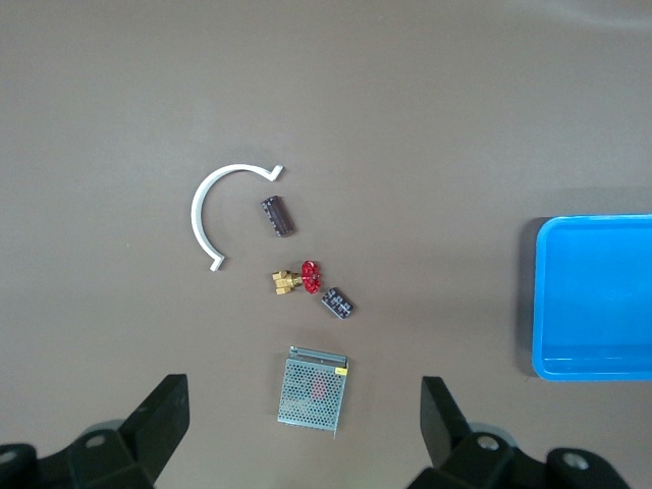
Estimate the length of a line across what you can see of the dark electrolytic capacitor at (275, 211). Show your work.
Physical size ~ 6.6 cm
Endpoints: (269, 197), (287, 235)
Apparent size = sqrt((287 - 269)**2 + (235 - 197)**2) = 42 px
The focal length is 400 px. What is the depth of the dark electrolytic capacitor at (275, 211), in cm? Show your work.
Distance from the camera = focal length * physical size / apparent size = 400 * 6.6 / 42 = 62.9 cm
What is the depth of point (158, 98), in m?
0.627
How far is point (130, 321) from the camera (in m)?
0.671
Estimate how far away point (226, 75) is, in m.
0.620
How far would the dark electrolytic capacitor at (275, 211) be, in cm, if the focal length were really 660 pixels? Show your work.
Distance from the camera = focal length * physical size / apparent size = 660 * 6.6 / 42 = 103.7 cm
